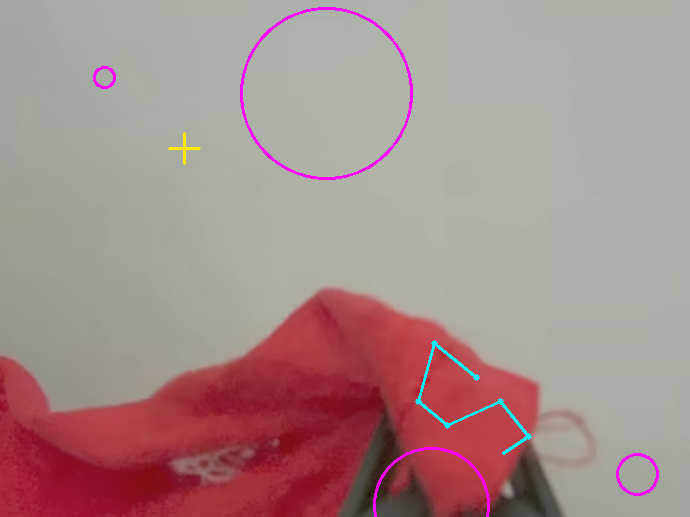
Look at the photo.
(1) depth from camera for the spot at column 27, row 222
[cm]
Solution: 46.8 centimeters
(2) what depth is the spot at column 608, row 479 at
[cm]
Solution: 36.1 centimeters
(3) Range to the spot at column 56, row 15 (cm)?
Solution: 44.1 centimeters
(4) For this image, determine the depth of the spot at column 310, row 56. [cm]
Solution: 40.3 centimeters
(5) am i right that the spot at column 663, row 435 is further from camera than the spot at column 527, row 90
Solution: No
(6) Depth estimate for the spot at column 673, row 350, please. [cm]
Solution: 34.2 centimeters
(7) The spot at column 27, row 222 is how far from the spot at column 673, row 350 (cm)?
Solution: 35.9 centimeters
